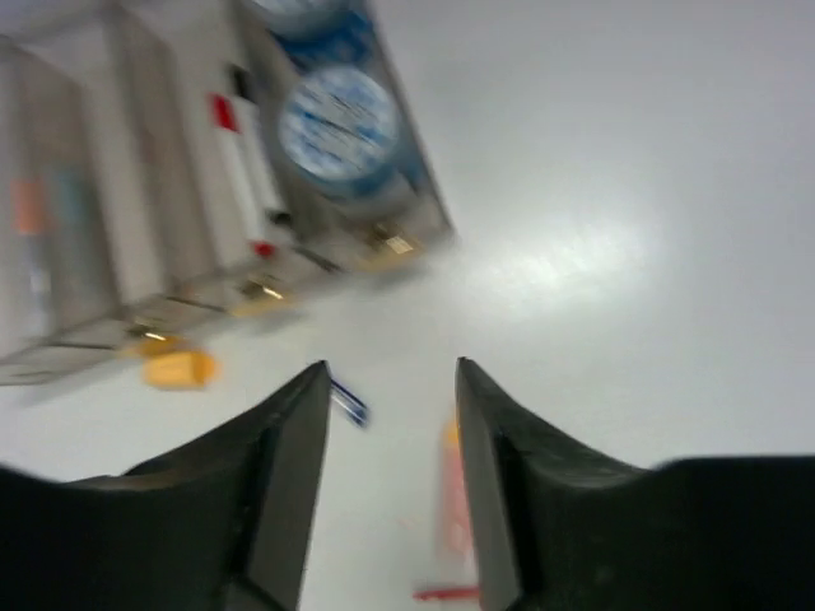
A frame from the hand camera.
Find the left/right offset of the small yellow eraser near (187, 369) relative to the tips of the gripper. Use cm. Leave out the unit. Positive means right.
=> -13.6
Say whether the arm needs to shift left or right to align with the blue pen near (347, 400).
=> left
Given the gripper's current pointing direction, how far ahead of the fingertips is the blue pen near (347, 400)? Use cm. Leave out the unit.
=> 7.5
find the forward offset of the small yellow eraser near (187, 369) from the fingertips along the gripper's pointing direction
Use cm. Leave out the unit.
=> 9.5
